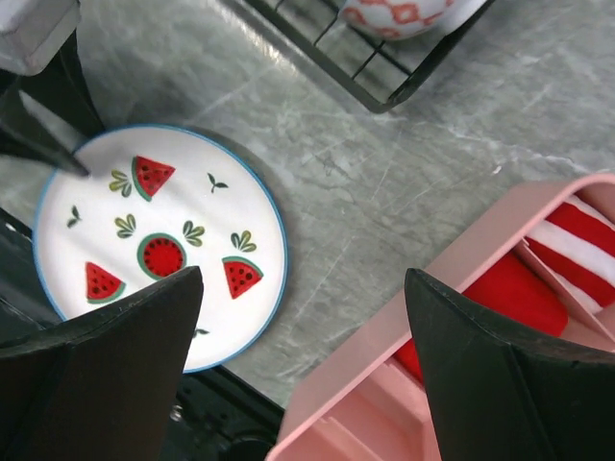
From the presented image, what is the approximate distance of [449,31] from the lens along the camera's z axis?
0.723 feet

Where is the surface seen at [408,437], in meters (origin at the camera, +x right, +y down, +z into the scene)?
(0.082, 0.183, 0.328)

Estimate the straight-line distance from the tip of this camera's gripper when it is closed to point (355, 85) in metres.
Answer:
0.134

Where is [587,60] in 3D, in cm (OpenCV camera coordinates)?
(20.4, -12.5, 28.0)

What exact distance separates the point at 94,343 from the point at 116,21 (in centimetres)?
29.8

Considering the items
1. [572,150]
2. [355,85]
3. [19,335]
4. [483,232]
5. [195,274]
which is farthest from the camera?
[19,335]

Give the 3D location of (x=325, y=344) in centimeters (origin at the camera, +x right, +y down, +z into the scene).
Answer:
(0.9, 10.2, 33.3)

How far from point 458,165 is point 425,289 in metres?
0.208

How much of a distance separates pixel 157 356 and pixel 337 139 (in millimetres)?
228

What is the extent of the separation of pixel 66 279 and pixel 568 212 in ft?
1.271

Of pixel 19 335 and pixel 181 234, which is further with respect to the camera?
pixel 19 335

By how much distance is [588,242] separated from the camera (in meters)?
0.243

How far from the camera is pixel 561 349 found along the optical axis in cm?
7.0

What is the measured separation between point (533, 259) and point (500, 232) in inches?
1.27

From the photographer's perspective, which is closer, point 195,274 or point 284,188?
point 195,274

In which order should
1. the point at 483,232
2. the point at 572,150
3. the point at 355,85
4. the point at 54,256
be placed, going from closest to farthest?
1. the point at 355,85
2. the point at 483,232
3. the point at 572,150
4. the point at 54,256

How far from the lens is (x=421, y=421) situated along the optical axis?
1.111 feet

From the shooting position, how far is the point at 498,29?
0.278 meters

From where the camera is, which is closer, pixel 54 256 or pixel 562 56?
pixel 562 56

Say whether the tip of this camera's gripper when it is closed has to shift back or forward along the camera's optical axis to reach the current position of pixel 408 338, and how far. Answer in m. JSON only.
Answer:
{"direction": "forward", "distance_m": 0.089}

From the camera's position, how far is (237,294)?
316 millimetres

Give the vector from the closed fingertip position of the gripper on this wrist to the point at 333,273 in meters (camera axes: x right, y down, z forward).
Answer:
(0.021, 0.019, 0.170)

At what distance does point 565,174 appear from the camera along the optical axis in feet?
0.973

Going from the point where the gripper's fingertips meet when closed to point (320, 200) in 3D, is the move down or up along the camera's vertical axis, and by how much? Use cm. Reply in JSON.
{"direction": "up", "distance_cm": 4.1}

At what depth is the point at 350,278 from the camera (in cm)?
32.0

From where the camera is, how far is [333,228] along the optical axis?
0.312 m
